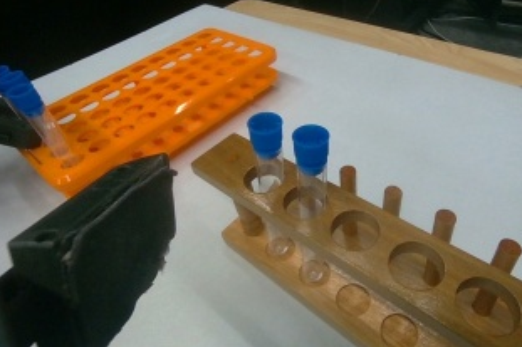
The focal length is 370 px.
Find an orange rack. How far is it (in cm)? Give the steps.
Location: (141, 111)
Edge pixels: (33, 168), (272, 49)
Size in pixels = sqrt((272 - 33)^2 + (168 - 49)^2) = 267 px
True size ≈ 24.1 cm
Depth = focal length * true size / size in pixels = 370 * 24.1 / 267 = 33.4 cm
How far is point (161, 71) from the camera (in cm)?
38.4
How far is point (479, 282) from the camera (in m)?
0.15
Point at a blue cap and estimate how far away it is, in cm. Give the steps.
Location: (309, 136)
Edge pixels: (310, 124), (310, 175)
Size in pixels = 175 - 124 = 51 px
True size ≈ 2.3 cm
Depth = focal length * true size / size in pixels = 370 * 2.3 / 51 = 16.7 cm
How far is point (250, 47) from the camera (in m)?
0.40
